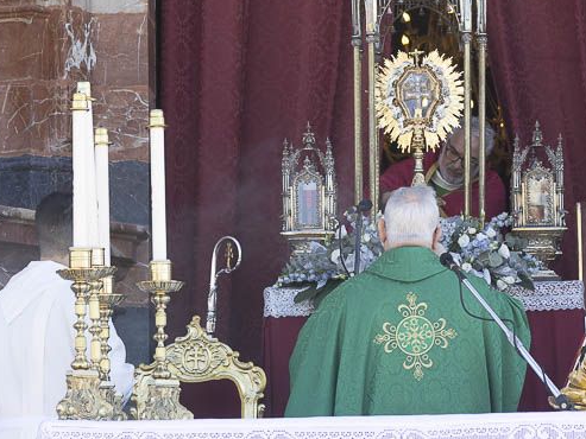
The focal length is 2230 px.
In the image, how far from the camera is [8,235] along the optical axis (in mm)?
10309

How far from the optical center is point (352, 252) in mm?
9352

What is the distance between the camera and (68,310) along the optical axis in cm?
757

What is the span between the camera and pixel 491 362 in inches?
273

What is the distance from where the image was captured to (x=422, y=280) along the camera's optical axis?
22.7 ft

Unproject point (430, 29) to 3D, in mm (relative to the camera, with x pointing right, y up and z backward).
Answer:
(641, 887, -10342)

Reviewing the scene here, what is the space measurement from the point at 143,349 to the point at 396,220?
3.56 m

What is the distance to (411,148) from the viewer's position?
387 inches

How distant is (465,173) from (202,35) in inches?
76.1

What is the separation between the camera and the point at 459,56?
33.6 feet

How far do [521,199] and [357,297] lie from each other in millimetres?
2791

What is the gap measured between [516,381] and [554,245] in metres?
2.74

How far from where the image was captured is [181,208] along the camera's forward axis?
1101cm

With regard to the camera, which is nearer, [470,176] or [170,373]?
[170,373]

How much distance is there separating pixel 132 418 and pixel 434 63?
132 inches

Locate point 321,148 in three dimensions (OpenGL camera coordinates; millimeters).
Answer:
(140, 348, -10996)

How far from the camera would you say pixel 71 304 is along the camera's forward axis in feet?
24.9

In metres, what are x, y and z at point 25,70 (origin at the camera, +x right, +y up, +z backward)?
(-1.29, 0.72, -10.87)

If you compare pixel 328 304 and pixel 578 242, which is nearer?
pixel 328 304

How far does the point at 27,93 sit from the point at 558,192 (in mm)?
2753

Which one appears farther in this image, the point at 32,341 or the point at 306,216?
the point at 306,216
